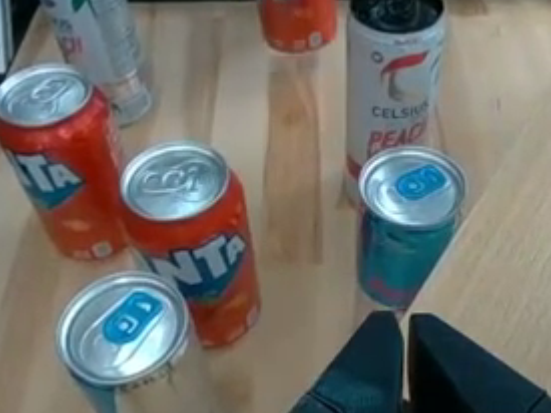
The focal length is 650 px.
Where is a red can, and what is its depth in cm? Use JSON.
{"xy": [53, 127], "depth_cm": 35.6}
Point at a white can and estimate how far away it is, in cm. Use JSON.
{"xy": [395, 27], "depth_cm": 36.0}
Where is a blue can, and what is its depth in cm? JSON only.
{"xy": [409, 179], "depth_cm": 31.4}
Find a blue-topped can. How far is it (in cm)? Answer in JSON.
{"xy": [125, 329], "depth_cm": 26.0}
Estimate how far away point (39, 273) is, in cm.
43.7
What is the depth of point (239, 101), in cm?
55.3
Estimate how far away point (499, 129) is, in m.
0.537
